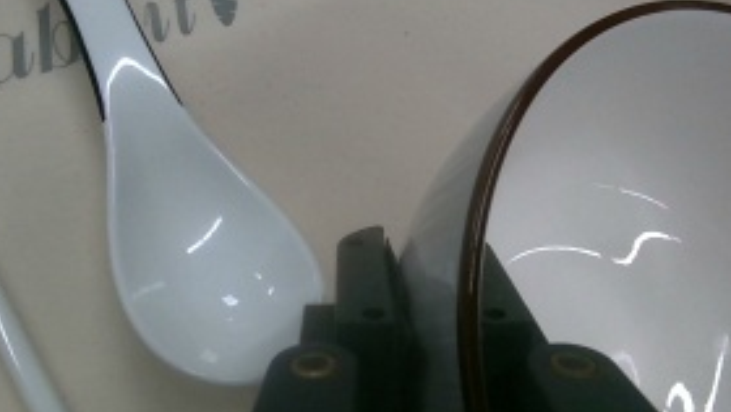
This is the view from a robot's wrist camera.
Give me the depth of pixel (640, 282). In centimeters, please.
Close to 16 cm.
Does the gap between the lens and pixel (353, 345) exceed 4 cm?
Yes
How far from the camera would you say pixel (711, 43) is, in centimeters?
It's about 11 cm away.
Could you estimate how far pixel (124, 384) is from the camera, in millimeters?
Pixel (124, 384) sits about 122 mm away.
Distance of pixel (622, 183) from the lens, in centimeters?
That's 15 cm.
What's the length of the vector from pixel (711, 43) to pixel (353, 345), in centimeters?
Looks like 9 cm.
